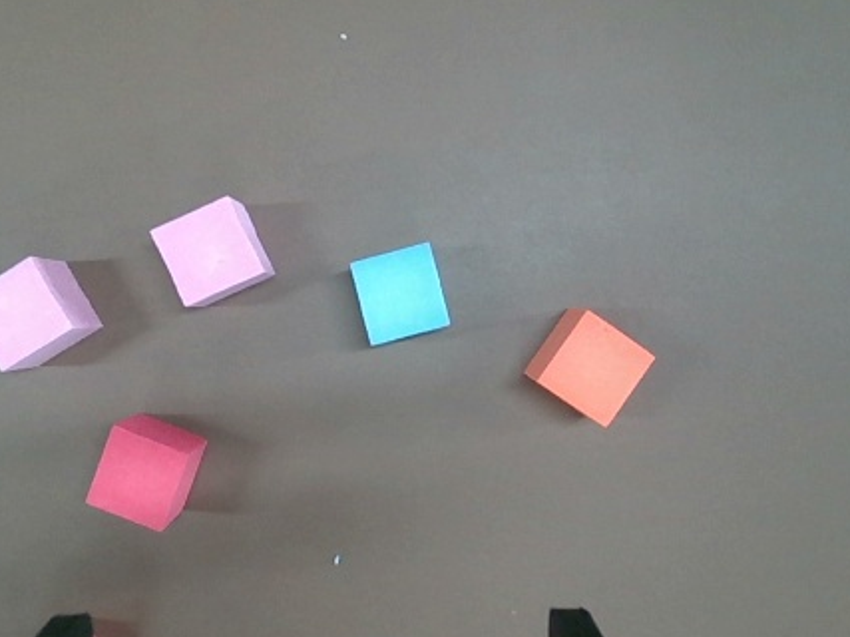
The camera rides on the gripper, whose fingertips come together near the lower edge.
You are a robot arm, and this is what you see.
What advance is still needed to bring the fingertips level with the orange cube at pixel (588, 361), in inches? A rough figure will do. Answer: 15 in
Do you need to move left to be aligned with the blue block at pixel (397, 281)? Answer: No
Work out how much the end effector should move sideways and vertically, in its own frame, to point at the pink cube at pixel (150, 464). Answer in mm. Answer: Left 145 mm / down 72 mm
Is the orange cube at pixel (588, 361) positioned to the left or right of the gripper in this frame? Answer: Right
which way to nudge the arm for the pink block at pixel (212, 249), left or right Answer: Left
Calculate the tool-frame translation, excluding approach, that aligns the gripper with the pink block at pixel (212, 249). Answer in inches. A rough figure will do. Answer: Left 4 in / up 3 in
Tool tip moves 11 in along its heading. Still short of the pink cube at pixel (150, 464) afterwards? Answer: Yes
